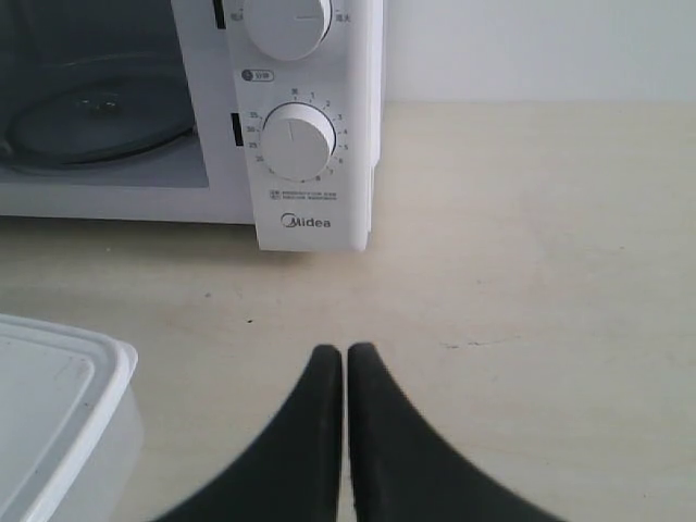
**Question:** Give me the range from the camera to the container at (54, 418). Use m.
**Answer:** Maybe 0.237 metres.

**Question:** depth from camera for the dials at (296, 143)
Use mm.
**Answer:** 318 millimetres, roughly.

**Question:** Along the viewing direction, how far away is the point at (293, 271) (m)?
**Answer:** 0.401 metres from the camera.

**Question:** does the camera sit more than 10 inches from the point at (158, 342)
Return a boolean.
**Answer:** True

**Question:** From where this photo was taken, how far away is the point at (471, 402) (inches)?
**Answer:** Maybe 11.9 inches.

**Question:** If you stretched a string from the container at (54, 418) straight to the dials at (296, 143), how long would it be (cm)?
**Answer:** Roughly 18.6 centimetres in a straight line.

